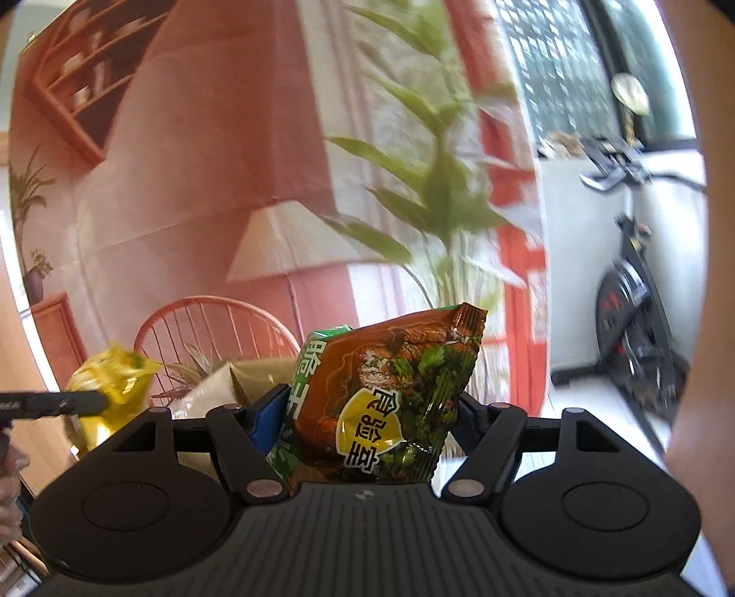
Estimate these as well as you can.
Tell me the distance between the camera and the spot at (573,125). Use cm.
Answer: ~132.6 cm
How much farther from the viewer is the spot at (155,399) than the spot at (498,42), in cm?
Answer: ~17.2 cm
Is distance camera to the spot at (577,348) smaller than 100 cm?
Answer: no
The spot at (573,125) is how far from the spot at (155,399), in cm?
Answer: ~200.8 cm
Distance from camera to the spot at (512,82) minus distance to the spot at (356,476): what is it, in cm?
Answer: ~39.7 cm
